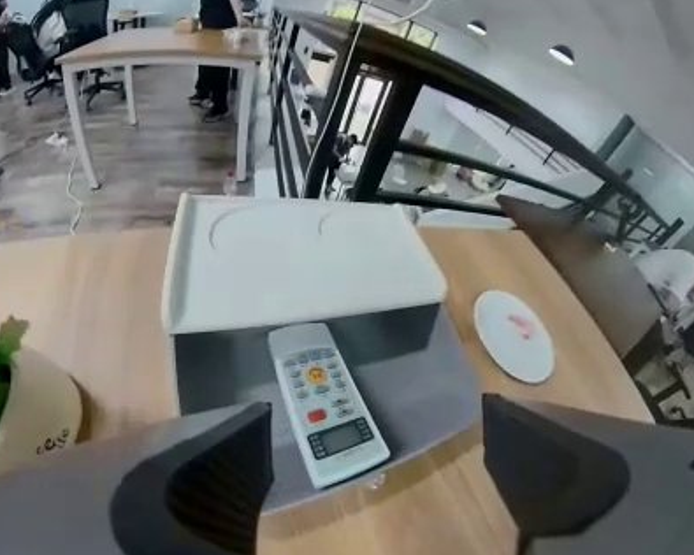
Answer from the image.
Range to the remote control in cm? Reply in plain English. If it isn't there, say "n/a".
In camera coordinates, the remote control has a depth of 19.0cm.
What is the distance between the camera and the white box at [304, 262] in cm? Reply in plain English. If it isn't there, say "n/a".
The white box at [304, 262] is at a depth of 23.4cm.
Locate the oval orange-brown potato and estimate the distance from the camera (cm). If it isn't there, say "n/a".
n/a
What distance separates the grey drawer at [427, 380] from the camera in cm? Reply in plain English. If it isn't there, say "n/a".
The camera depth at the grey drawer at [427, 380] is 23.4cm.
